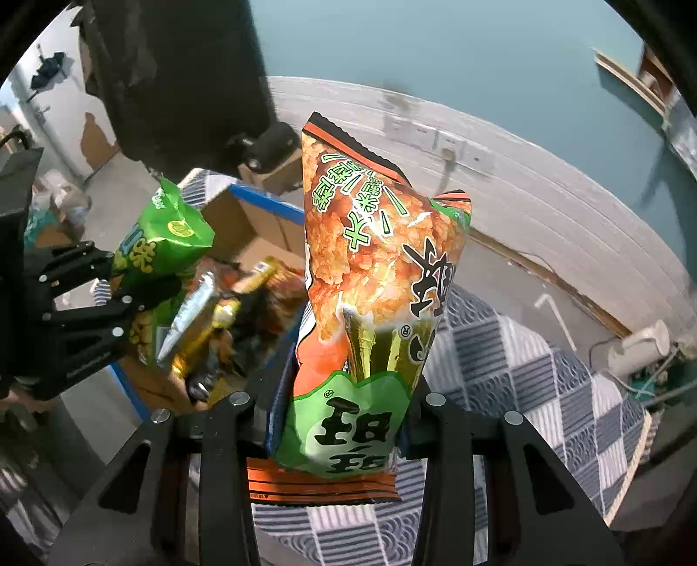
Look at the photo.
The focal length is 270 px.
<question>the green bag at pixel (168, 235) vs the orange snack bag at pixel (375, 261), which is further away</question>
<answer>The green bag is farther.</answer>
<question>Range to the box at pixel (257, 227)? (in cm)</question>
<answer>Somewhere near 42.5 cm.</answer>
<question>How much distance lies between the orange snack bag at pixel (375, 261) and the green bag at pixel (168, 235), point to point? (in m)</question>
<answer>About 0.138 m apart.</answer>
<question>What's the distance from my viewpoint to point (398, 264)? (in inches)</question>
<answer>About 2.6 in from the camera.</answer>
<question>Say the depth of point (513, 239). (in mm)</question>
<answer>Around 735 mm.</answer>
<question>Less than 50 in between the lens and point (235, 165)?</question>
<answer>Yes</answer>
